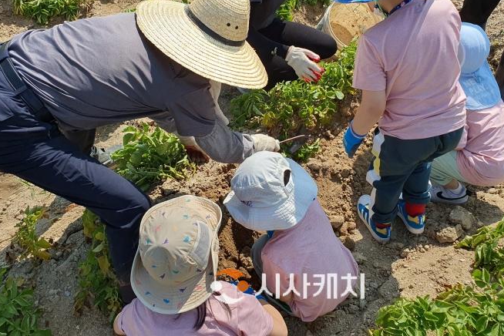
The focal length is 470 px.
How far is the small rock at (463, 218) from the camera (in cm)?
285.7
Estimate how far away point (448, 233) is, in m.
2.783
